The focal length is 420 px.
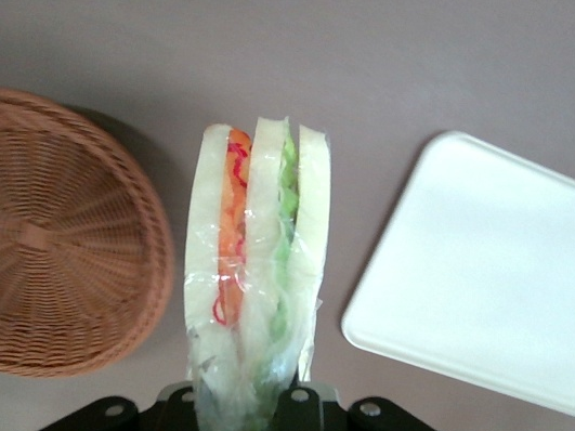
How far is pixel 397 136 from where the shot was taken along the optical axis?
1.403 feet

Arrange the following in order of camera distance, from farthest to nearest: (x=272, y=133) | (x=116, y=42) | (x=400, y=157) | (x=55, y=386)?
1. (x=55, y=386)
2. (x=400, y=157)
3. (x=116, y=42)
4. (x=272, y=133)

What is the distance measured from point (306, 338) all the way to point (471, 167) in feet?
1.210

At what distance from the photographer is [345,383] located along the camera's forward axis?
1.705ft

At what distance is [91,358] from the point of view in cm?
43.3

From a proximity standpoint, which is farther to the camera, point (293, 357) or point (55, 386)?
point (55, 386)

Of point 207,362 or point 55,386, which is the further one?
point 55,386

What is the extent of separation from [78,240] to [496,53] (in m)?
0.456

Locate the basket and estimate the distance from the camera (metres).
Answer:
(42,231), 0.428 metres

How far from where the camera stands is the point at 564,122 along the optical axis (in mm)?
428

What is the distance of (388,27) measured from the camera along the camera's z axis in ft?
1.300

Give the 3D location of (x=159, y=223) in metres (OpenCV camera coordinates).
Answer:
(-0.117, 0.008, 0.386)

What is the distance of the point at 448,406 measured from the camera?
1.757ft

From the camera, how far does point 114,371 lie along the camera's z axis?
501mm

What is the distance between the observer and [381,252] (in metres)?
0.461

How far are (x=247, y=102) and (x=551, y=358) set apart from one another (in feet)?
1.577

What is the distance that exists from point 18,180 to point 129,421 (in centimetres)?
38.9

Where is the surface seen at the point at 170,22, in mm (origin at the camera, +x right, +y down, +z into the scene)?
(-107, -177, 389)
